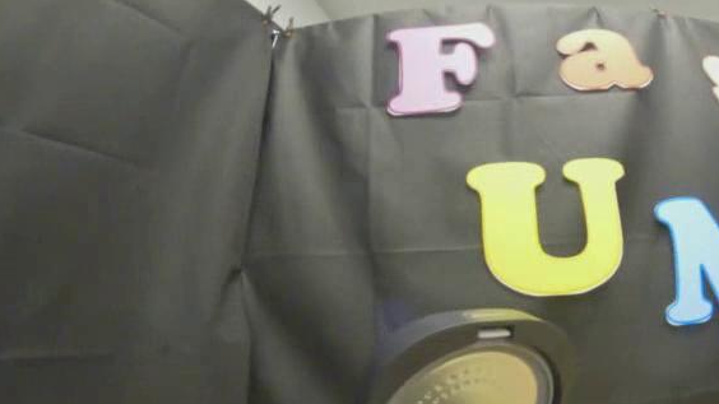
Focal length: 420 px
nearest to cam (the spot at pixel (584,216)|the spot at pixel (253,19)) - The spot at pixel (584,216).
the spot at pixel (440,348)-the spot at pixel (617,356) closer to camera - The spot at pixel (440,348).
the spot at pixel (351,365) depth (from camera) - 82.7 cm.
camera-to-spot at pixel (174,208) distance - 82.5 cm.
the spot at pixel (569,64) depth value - 94.1 cm.
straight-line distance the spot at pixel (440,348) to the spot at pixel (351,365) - 57.9 cm.
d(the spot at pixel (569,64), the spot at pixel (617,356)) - 84.6 cm.
